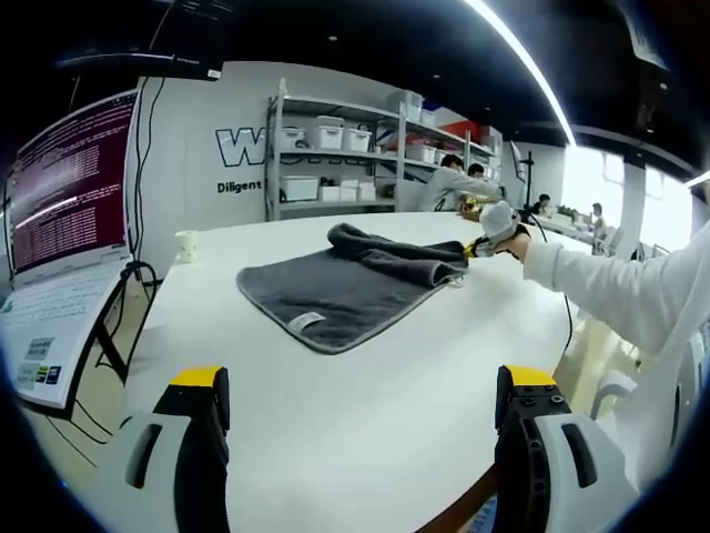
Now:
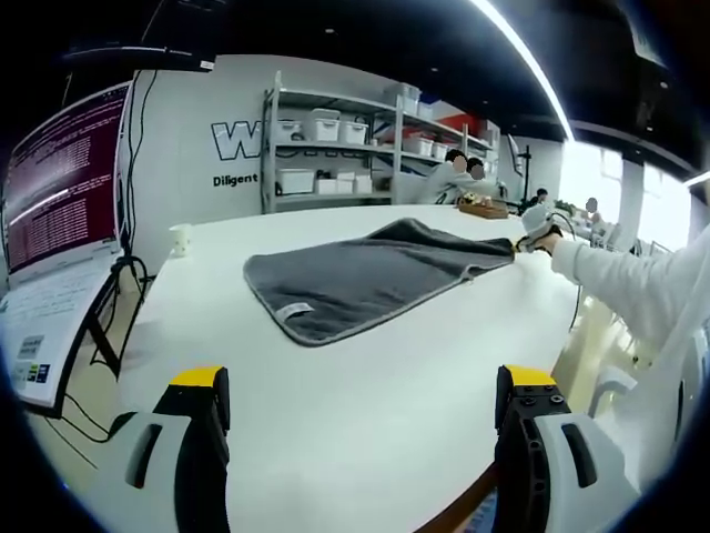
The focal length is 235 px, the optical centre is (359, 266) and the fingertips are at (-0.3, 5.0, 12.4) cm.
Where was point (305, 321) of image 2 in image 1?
[312, 328]
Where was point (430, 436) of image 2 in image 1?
[432, 438]
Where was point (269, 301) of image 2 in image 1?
[274, 309]
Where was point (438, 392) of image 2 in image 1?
[440, 394]
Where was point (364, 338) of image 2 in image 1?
[373, 342]
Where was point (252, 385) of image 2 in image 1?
[258, 390]
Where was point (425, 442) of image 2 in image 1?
[427, 443]
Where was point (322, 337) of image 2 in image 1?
[339, 342]
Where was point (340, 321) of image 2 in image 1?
[354, 326]
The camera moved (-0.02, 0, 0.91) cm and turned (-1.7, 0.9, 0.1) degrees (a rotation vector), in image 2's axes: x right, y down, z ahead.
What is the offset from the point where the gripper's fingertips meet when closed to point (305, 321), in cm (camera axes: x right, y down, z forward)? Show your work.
Match in image 1: (312, 328)
Lens distortion: small
Without the rotation = (312, 328) rotated by (1.7, -0.9, -0.1) degrees = (309, 321)
Shift in x = 309 − 305 = 4 px, too small to triangulate
Depth by eye ≈ 30.8 cm
Right of the camera ≈ -7.3 cm
Down from the camera ≈ 7.5 cm
Offset = (right, down, depth) − fingertips = (-7.3, 7.5, 30.8) − (-0.3, 5.0, 12.4) = (-7.0, 2.5, 18.4) cm
Between the fingers? no
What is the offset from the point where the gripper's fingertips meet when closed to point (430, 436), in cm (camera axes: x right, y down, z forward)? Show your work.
Match in image 1: (432, 438)
Lens distortion: too large to triangulate
Depth by eye ≈ 16.2 cm
Right of the camera ≈ 6.4 cm
Down from the camera ≈ 15.2 cm
Offset = (right, down, depth) − fingertips = (6.4, 15.2, 16.2) − (-0.3, 5.0, 12.4) = (6.7, 10.2, 3.8) cm
Between the fingers? no
